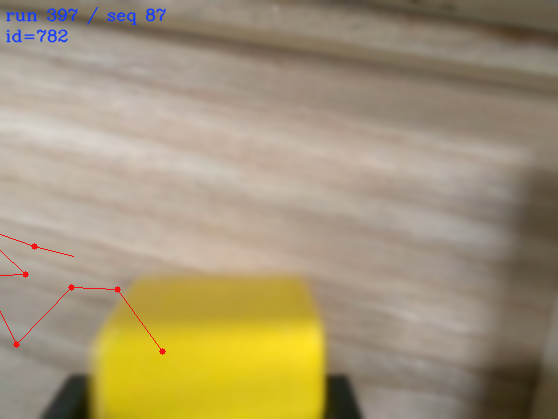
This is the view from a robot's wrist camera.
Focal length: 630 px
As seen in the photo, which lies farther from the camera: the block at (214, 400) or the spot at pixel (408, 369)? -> spot at pixel (408, 369)
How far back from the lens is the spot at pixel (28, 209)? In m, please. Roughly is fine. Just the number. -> 0.18
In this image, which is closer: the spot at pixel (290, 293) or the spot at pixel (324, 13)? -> spot at pixel (324, 13)
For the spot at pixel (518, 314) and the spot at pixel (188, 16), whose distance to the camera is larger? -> spot at pixel (518, 314)
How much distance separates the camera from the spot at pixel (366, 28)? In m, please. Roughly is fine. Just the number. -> 0.14
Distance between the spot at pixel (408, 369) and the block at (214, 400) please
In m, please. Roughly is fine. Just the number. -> 0.08
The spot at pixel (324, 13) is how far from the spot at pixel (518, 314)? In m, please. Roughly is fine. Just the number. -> 0.11
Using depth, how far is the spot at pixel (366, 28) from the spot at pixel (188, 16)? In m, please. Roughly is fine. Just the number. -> 0.04
